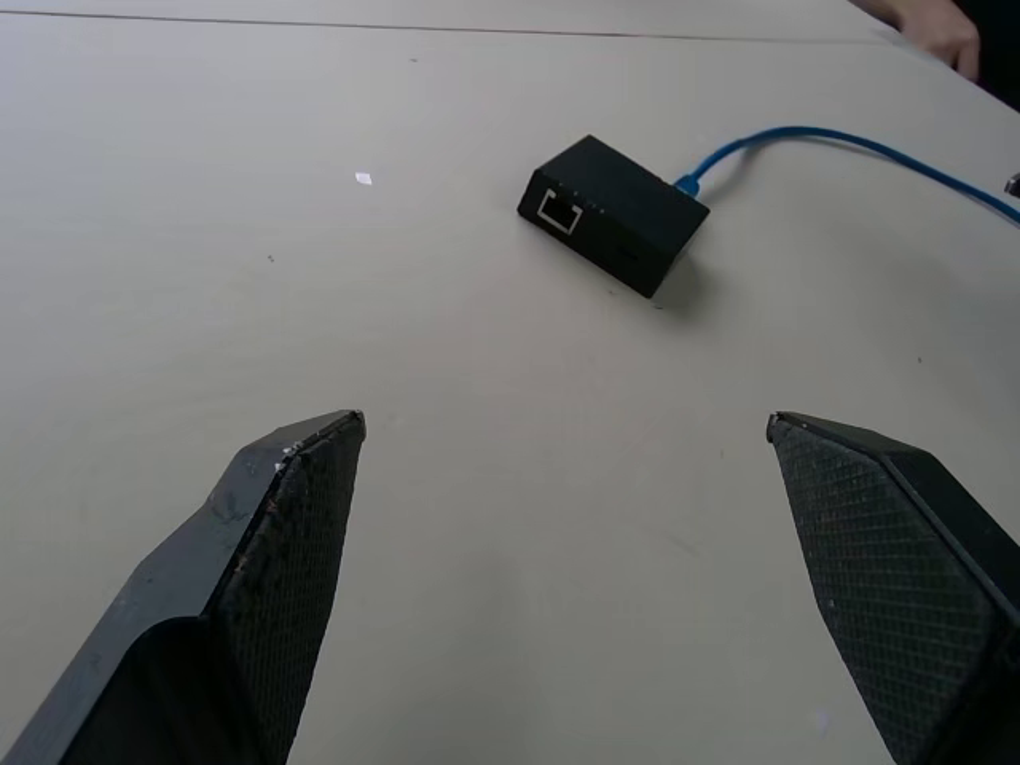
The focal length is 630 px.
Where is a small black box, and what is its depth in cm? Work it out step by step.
Pixel: (593, 198)
Endpoints: (544, 165), (677, 253)
Size in the image = √((677 - 544)² + (253 - 165)²) = 159 px
Real size ≈ 5.7 cm
Distance from the camera = focal length × real size / size in the image = 630 × 5.7 / 159 = 22.6 cm
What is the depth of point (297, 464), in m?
0.074
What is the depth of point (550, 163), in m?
0.228
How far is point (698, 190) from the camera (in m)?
0.277
